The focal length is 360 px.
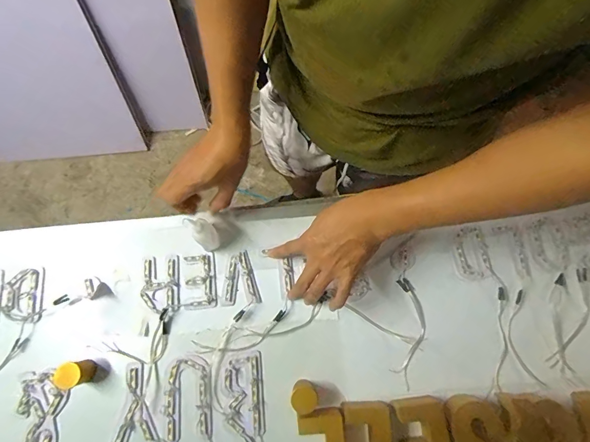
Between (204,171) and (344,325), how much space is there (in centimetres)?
29.1

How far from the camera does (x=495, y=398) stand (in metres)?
0.481

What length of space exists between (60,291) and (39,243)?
8.5cm

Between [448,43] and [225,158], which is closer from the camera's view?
[448,43]

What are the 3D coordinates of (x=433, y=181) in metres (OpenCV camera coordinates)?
(0.146, -0.042, 0.380)

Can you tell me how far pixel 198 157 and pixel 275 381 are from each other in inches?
12.61

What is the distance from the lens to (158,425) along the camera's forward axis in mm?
482

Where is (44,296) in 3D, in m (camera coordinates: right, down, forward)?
(-0.365, 0.110, 0.523)

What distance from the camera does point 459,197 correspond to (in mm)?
355

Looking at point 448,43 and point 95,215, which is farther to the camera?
point 95,215

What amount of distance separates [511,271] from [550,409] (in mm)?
183

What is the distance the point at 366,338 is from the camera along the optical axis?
20.30 inches

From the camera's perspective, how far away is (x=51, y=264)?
538 mm

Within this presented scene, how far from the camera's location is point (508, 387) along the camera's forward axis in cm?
48.7

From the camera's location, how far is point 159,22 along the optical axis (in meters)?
1.330

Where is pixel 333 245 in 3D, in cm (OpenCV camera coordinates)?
(4.8, 3.1, 44.6)

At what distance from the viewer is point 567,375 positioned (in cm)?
49.4

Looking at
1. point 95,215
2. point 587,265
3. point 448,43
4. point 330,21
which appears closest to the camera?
point 448,43

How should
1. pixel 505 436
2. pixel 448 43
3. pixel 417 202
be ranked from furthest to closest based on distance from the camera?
pixel 505 436
pixel 417 202
pixel 448 43

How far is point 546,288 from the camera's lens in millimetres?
515

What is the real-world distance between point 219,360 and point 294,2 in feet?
1.457

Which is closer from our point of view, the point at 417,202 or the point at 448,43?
the point at 448,43

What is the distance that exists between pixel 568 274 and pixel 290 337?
0.410 m
